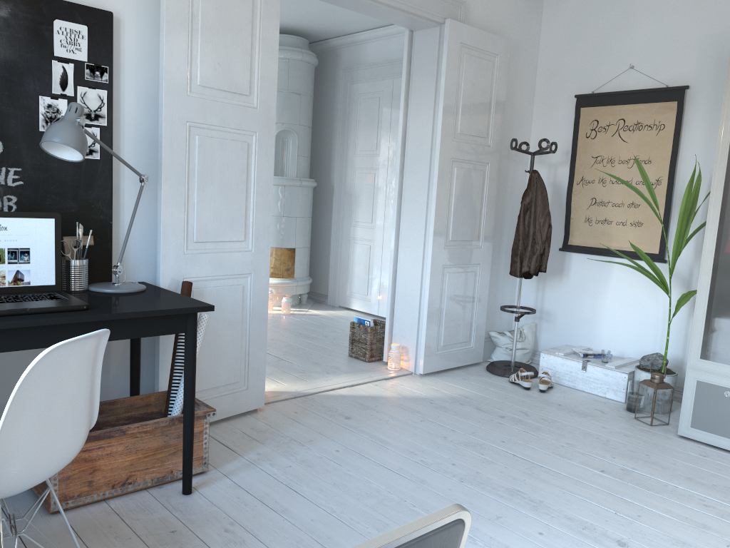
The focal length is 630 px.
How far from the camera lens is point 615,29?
4374mm

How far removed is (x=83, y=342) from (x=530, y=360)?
391cm

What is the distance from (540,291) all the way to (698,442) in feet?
5.78

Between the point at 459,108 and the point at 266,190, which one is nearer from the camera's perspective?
the point at 266,190

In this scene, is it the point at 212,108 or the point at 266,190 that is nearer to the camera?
the point at 212,108

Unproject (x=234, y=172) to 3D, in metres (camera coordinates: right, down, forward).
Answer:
(-0.64, -0.56, 3.11)

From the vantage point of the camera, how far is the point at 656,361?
3.90 meters

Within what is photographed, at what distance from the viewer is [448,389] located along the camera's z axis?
161 inches

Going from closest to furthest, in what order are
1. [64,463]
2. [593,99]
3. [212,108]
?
[64,463], [212,108], [593,99]

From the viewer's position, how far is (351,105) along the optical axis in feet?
21.4

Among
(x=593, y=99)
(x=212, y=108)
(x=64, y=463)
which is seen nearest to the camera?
(x=64, y=463)

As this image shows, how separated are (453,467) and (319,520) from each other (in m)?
0.80

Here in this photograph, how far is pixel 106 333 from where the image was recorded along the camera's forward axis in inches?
65.9

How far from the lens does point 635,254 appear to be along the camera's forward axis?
4319 mm

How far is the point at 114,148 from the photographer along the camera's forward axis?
2.82m

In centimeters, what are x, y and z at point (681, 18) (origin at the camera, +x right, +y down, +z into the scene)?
(203, -171, 405)

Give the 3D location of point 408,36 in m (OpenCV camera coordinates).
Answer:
(0.29, -1.68, 4.28)

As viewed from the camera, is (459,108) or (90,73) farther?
(459,108)

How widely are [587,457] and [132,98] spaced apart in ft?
8.97

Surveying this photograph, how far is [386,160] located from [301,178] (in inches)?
35.8

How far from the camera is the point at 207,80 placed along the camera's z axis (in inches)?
115

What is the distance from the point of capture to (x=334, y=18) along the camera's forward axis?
231 inches

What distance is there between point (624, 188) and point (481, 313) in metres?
1.32
